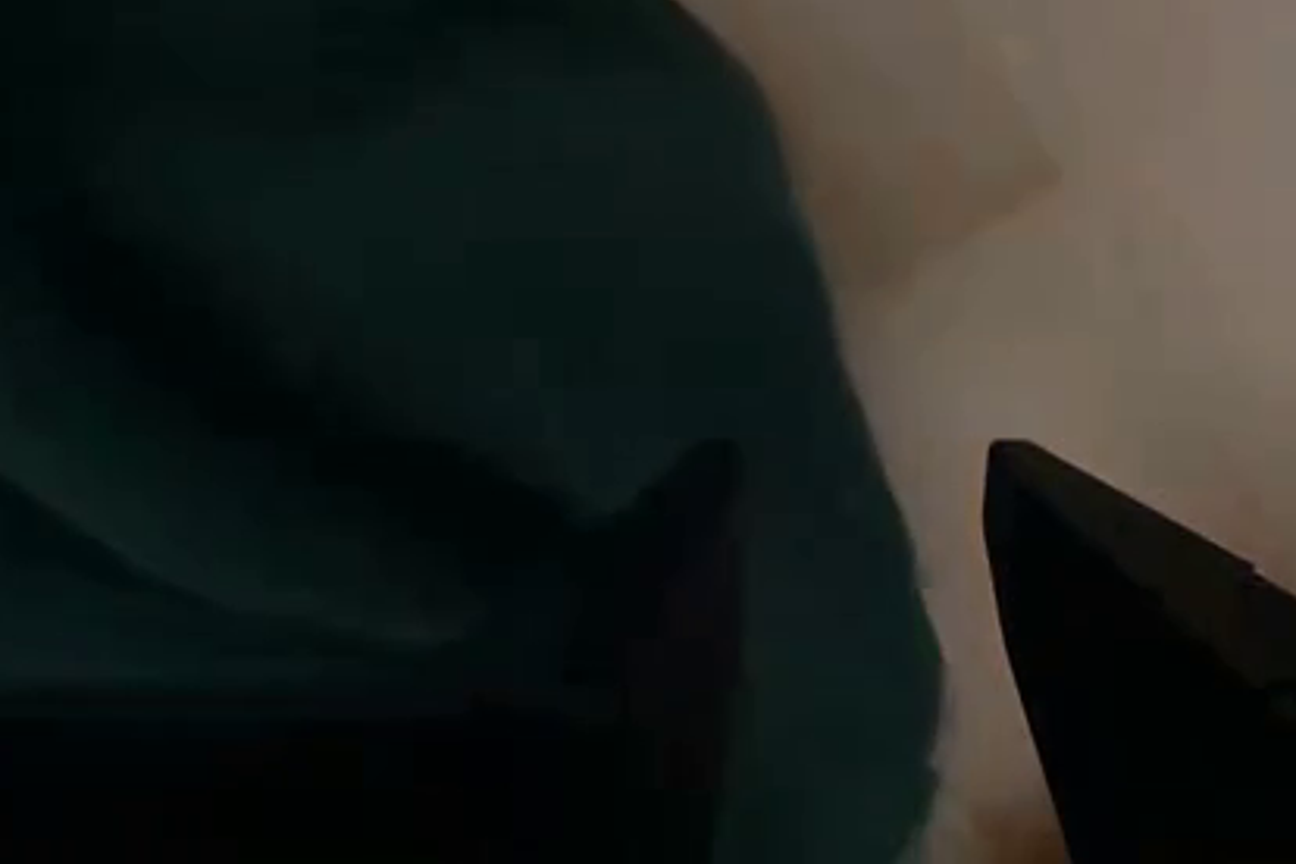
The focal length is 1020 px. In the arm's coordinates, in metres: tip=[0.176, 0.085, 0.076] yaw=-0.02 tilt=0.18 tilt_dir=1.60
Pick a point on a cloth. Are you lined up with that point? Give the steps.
Cloth: pixel (286, 273)
Going straight down, the gripper lands at: (843, 362)
Offset right in the picture ≈ -0.077 m
Offset up in the picture ≈ 0.017 m
Picture right, in the arm's axes = (cos(yaw), sin(yaw)) = (cos(-0.02), sin(-0.02)) = (1.000, -0.020)
Picture up, in the arm's axes = (-sin(yaw), cos(yaw)) = (0.020, 1.000)
Move = offset right * picture right + offset up * picture up = -0.077 * (1.000, -0.020) + 0.017 * (0.020, 1.000) = (-0.077, 0.019) m
New position = tip + move = (0.176, 0.085) + (-0.077, 0.019) = (0.099, 0.104) m
Length of the move = sqrt((-0.077)^2 + 0.019^2) = 0.079 m
Lined up (within 0.02 m)? 0.079 >= 0.02, so no
